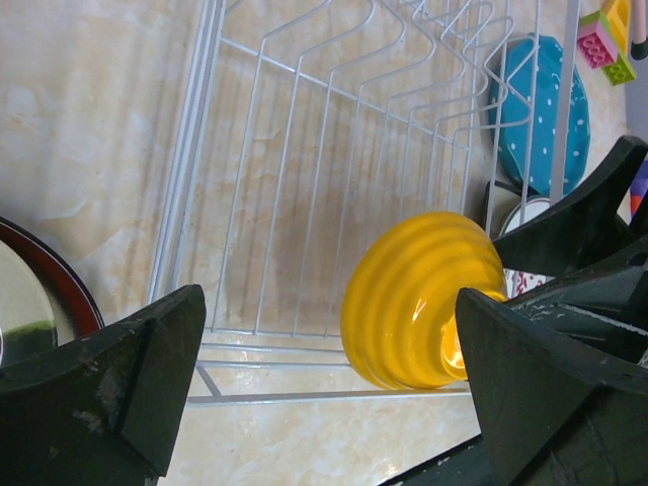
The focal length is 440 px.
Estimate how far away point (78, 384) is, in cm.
7.5
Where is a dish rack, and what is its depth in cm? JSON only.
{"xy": [336, 142], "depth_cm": 37.2}
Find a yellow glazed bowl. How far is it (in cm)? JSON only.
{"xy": [431, 258], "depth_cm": 24.9}
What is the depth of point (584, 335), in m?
0.25
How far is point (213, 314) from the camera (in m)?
0.31
